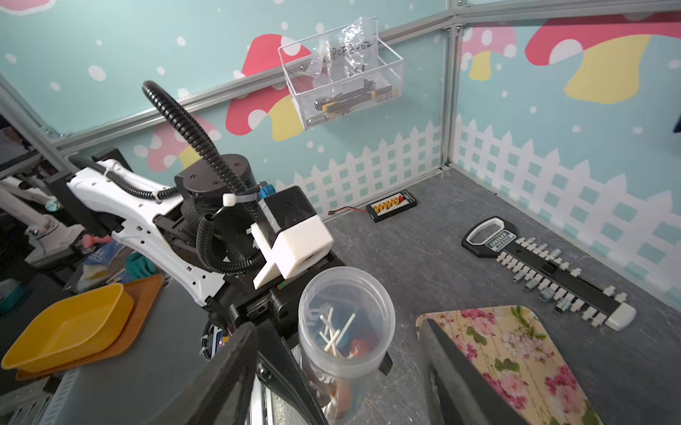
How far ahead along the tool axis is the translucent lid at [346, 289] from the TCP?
About 5 centimetres

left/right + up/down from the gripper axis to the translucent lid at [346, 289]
1 centimetre to the right, then 2 centimetres down

